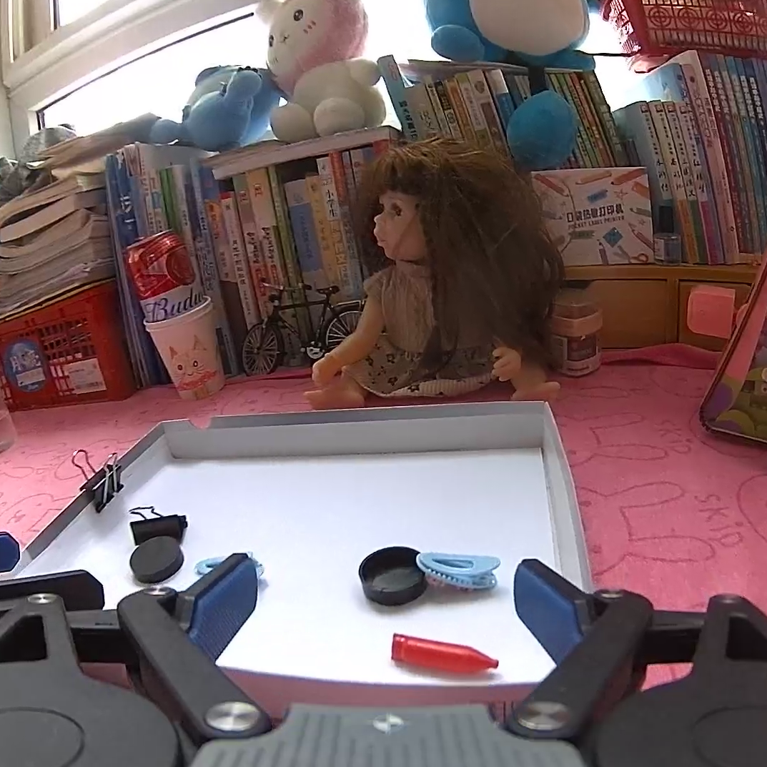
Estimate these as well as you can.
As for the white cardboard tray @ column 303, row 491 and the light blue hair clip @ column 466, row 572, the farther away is the white cardboard tray.
